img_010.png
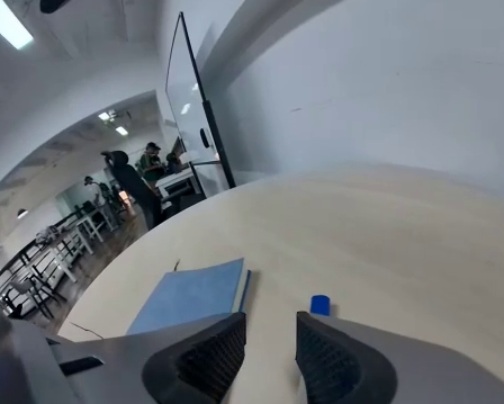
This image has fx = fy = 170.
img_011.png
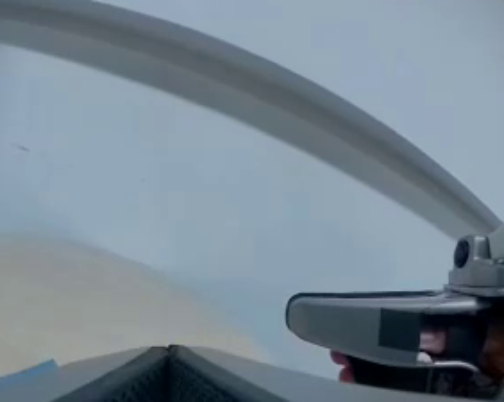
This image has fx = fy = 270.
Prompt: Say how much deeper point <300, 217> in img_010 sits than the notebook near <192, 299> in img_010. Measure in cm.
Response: 12

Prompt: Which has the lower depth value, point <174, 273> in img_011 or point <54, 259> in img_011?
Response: point <54, 259> in img_011

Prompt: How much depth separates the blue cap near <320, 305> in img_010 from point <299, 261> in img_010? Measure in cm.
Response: 7

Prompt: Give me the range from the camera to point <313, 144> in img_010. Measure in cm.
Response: 79

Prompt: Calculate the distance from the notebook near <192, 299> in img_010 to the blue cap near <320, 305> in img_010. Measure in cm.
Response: 15

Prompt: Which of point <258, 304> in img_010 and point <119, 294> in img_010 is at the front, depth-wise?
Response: point <258, 304> in img_010

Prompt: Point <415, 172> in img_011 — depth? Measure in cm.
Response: 119

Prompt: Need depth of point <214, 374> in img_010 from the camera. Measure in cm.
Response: 5

